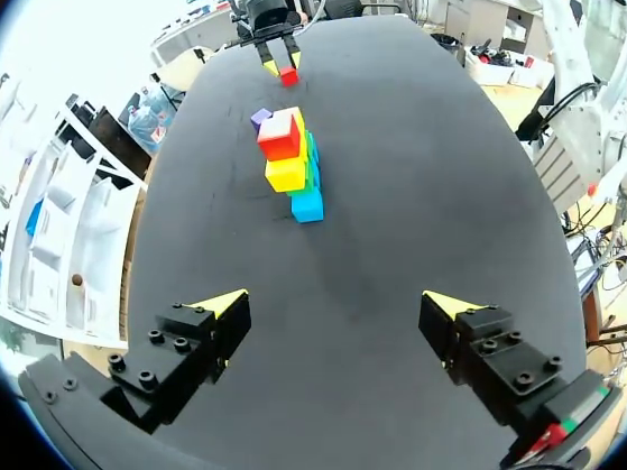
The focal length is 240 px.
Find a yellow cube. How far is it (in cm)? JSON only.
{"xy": [284, 174], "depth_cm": 20.8}
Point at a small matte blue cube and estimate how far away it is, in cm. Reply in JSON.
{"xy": [306, 205], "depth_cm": 25.6}
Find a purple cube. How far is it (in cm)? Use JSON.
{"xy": [261, 113], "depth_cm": 34.4}
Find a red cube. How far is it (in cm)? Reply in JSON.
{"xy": [279, 135], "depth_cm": 18.9}
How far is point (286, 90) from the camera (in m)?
0.415
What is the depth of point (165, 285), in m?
0.265
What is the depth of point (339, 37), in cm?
51.0
